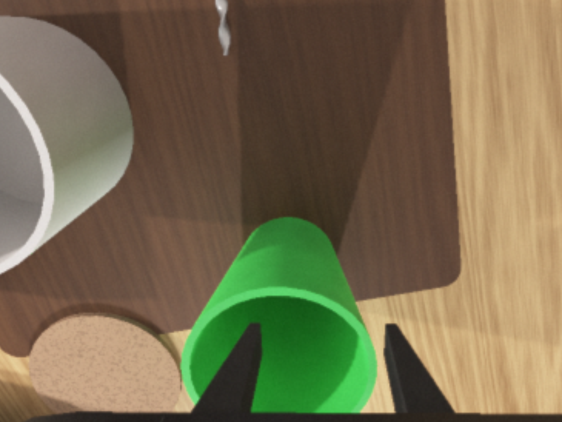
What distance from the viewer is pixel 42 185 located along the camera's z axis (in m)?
0.244

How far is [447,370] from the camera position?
27.6 centimetres

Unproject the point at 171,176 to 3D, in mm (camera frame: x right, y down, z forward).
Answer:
(-53, -16, 243)

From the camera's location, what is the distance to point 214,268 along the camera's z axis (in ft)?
0.851

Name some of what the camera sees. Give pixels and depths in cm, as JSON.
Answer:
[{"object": "cup", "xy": [293, 328], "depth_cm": 23.6}, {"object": "coaster", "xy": [103, 365], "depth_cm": 28.0}]

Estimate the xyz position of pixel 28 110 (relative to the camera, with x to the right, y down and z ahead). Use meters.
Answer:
(-0.076, -0.030, 0.156)

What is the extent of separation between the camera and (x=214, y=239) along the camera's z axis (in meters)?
0.254

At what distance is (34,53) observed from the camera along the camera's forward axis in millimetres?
180

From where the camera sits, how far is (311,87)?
22.5cm

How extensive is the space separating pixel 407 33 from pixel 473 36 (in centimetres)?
3.0

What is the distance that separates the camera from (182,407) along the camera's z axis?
0.967 ft

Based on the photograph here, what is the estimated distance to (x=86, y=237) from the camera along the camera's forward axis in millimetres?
257
